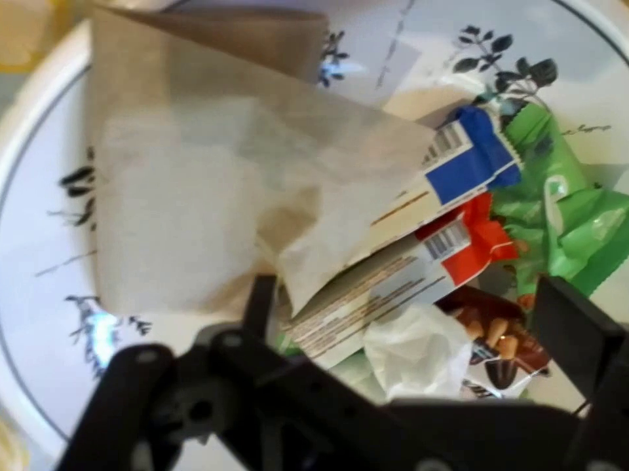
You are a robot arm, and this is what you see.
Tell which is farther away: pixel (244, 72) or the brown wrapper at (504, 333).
The brown wrapper at (504, 333)

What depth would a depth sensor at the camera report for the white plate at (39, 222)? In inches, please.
About 7.8 inches

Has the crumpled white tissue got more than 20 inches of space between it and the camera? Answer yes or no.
No

